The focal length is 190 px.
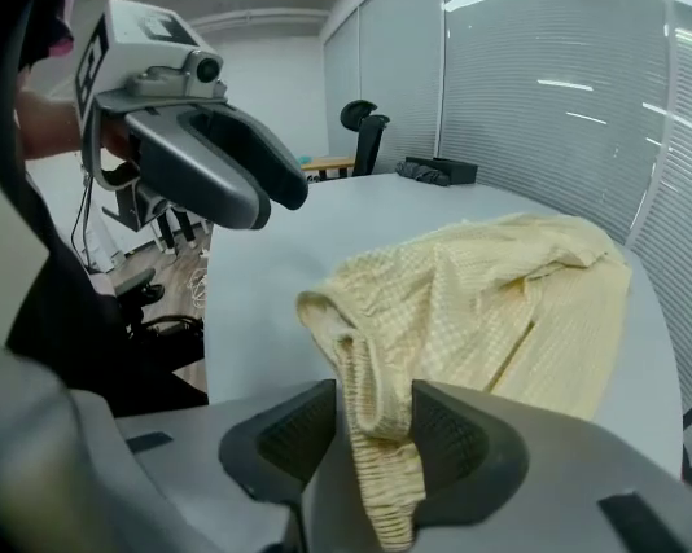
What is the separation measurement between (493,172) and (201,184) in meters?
1.089

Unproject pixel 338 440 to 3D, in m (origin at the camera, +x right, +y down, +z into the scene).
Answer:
(-0.008, 0.102, 0.101)

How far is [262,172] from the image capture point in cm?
12.7

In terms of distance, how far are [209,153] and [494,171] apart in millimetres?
1077

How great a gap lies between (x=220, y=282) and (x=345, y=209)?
281mm

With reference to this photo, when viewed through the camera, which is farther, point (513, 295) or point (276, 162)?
point (513, 295)

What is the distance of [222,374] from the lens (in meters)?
0.133

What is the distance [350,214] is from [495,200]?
471 mm

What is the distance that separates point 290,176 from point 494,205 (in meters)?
0.555

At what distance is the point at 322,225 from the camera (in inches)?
13.42

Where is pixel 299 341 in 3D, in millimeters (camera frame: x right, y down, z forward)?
(-38, 52, 154)

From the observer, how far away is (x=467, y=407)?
6.1 centimetres

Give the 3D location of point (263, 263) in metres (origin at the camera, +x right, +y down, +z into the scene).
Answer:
(-0.110, -0.017, 0.256)

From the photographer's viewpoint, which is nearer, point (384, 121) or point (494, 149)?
point (494, 149)

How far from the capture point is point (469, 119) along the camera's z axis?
0.706 m

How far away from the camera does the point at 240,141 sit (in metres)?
0.121

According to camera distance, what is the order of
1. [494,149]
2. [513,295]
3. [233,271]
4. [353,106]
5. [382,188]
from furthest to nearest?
[353,106] → [494,149] → [382,188] → [233,271] → [513,295]

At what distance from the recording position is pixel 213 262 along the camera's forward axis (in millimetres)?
275

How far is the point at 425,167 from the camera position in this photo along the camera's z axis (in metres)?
0.634

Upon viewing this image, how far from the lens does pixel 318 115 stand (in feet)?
7.197

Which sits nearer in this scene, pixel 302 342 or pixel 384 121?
pixel 302 342

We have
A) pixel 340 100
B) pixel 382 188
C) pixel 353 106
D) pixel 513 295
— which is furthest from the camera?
pixel 340 100

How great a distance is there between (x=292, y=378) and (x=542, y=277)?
0.276 metres
